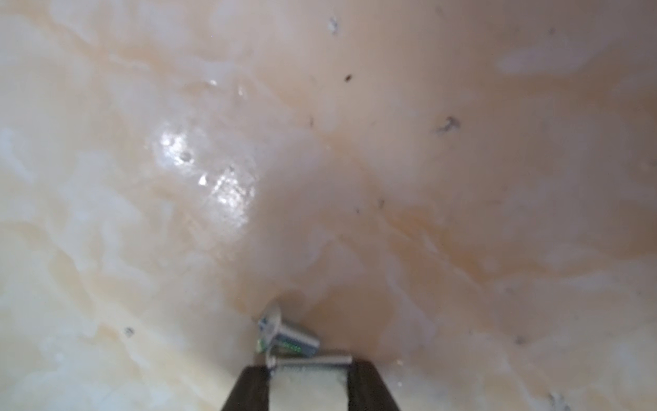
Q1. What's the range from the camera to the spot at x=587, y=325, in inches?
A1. 3.7 inches.

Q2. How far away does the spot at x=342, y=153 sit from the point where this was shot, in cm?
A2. 7.9 centimetres.

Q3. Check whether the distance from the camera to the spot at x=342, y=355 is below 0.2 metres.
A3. Yes.

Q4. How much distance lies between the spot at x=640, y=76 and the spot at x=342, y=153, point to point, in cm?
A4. 6.0 centimetres.

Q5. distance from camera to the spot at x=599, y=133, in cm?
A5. 7.7 centimetres.

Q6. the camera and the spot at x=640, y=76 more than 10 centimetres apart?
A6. No.

